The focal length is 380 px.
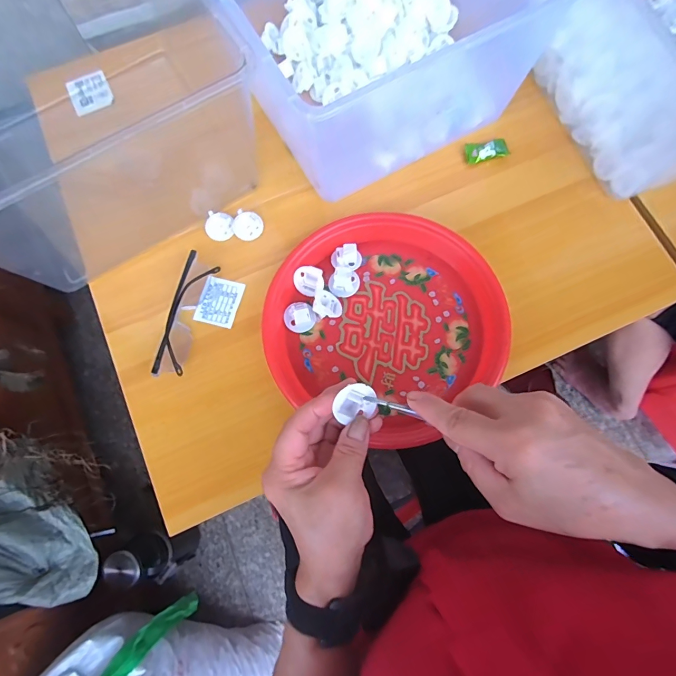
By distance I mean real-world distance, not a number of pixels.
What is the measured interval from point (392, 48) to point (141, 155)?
1.012ft

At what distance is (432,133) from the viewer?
1.493 ft

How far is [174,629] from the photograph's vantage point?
557 mm

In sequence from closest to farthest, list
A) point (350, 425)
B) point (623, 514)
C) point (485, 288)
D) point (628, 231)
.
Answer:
point (623, 514) < point (350, 425) < point (485, 288) < point (628, 231)

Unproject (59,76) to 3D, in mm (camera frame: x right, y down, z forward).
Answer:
(-351, -325, 517)

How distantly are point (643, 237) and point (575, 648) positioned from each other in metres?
0.439

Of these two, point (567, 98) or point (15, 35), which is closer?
point (567, 98)

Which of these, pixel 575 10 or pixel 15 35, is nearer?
pixel 575 10

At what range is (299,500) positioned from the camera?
0.787 feet

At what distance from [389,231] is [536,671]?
37.2 centimetres

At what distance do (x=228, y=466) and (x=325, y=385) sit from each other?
0.126 metres

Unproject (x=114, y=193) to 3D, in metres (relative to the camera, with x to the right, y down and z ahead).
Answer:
(-0.242, -0.153, 0.431)

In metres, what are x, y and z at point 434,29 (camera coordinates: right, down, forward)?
(0.115, -0.359, 0.482)

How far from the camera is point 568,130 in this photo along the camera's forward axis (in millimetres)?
466

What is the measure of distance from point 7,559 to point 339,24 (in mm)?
783

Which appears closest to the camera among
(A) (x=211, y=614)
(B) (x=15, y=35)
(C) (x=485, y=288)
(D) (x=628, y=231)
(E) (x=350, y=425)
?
(E) (x=350, y=425)

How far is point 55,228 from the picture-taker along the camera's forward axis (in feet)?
1.432

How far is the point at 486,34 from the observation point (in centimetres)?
46.7

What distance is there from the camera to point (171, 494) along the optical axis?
1.182 feet

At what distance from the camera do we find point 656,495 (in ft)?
0.652

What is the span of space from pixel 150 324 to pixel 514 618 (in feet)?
1.359

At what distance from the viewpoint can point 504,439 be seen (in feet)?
0.655

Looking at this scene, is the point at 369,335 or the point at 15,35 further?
the point at 15,35
